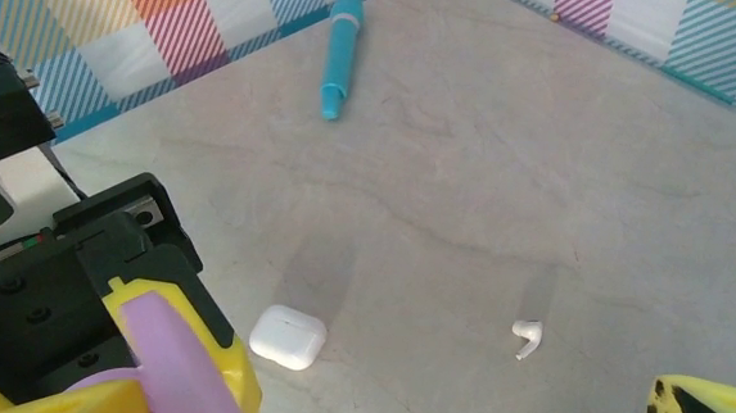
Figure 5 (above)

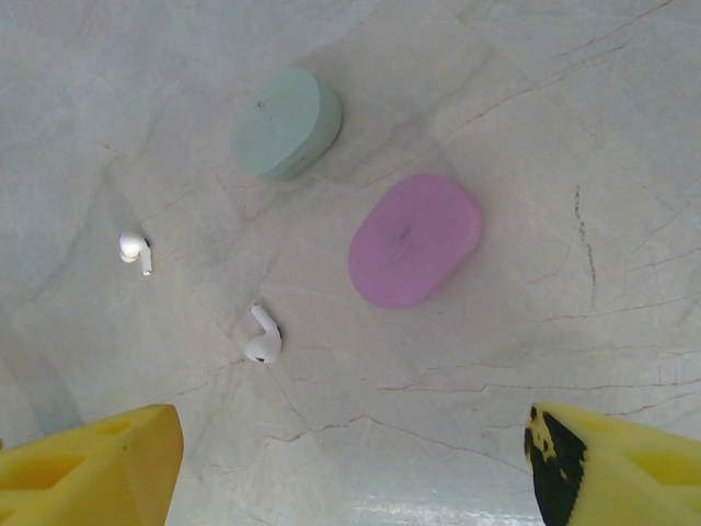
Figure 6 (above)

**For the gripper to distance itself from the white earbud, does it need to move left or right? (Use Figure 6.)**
Right.

